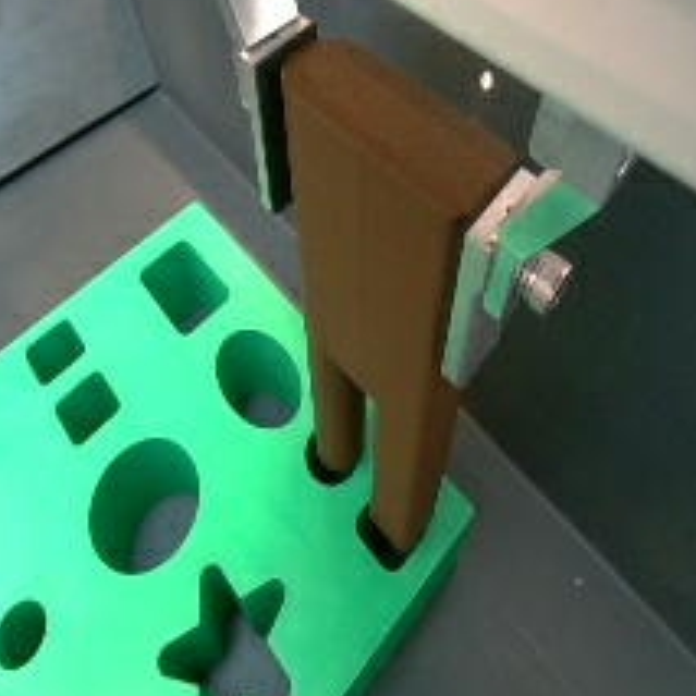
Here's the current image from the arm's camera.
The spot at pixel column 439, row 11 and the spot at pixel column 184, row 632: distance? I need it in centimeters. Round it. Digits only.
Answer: 21
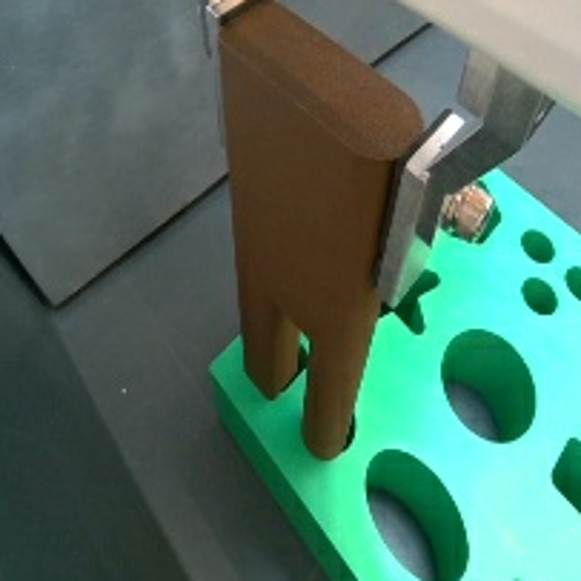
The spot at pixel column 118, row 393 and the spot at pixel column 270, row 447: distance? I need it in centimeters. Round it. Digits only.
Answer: 12
